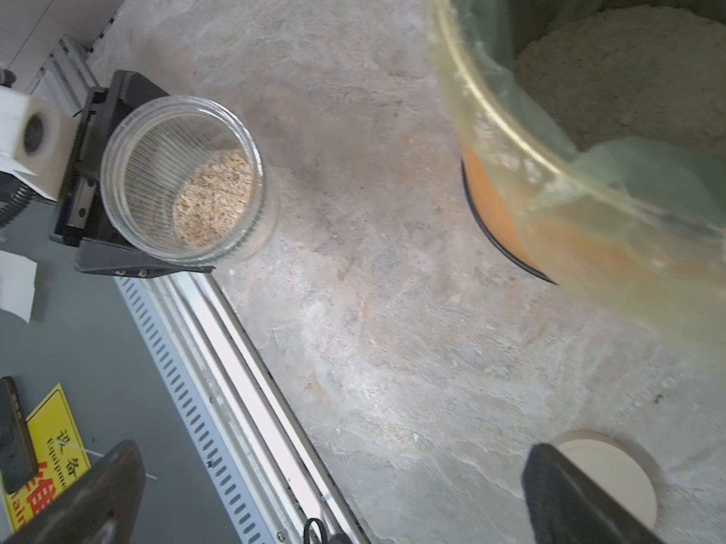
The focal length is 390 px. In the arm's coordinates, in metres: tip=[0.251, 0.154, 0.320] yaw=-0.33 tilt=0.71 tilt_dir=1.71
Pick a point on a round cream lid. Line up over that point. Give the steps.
Round cream lid: pixel (617, 477)
Spot straight below the gripper: (452, 341)
Gap right in the picture ≈ 0.127 m
Gap up in the picture ≈ -0.094 m
Picture right, in the arm's axes = (cos(yaw), sin(yaw)) = (cos(-0.33), sin(-0.33)) = (0.946, -0.324)
Picture up, in the arm's axes = (-sin(yaw), cos(yaw)) = (0.324, 0.946)
Move = gap right × picture right + gap up × picture up = 0.127 × (0.946, -0.324) + (-0.094) × (0.324, 0.946) = (0.090, -0.130) m
New position = tip + move = (0.251, 0.154) + (0.090, -0.130) = (0.341, 0.024) m
Length of the move = √(0.090² + (-0.130)²) = 0.158 m
Already lined up (within 0.02 m)? 0.158 ≥ 0.02, so no
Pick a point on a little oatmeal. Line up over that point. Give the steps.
Little oatmeal: pixel (212, 199)
Spot straight below the gripper: (452, 341)
Gap right in the picture ≈ -0.135 m
Gap up in the picture ≈ 0.098 m
Picture right, in the arm's axes = (cos(yaw), sin(yaw)) = (cos(-0.33), sin(-0.33)) = (0.946, -0.324)
Picture up, in the arm's axes = (-sin(yaw), cos(yaw)) = (0.324, 0.946)
Move = gap right × picture right + gap up × picture up = -0.135 × (0.946, -0.324) + 0.098 × (0.324, 0.946) = (-0.096, 0.136) m
New position = tip + move = (0.251, 0.154) + (-0.096, 0.136) = (0.155, 0.290) m
Length of the move = √((-0.096)² + 0.136²) = 0.166 m
Already lined up (within 0.02 m)? 0.166 ≥ 0.02, so no
